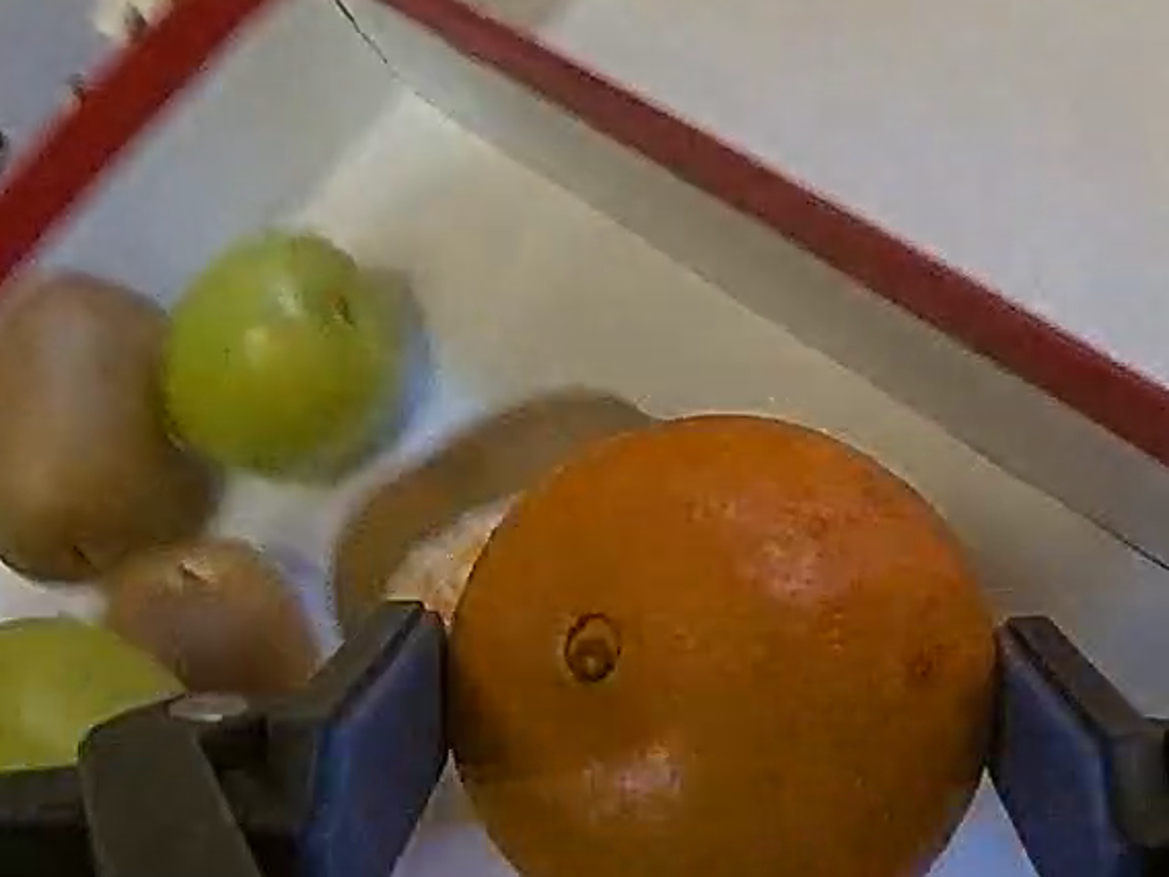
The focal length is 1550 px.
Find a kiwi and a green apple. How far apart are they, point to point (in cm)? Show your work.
Kiwi: at (81, 472), depth ≈ 29.9 cm
Green apple: at (287, 342), depth ≈ 29.8 cm
Difference in the image plane ≈ 5.4 cm
Depth difference = 29.9 - 29.8 = 0.1 cm
Distance = sqrt(difference in the image plane^2 + depth difference^2) = sqrt(5.4^2 + 0.1^2) = 5.4 cm
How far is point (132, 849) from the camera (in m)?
0.075
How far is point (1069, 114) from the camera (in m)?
0.342
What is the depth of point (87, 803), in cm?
8.1
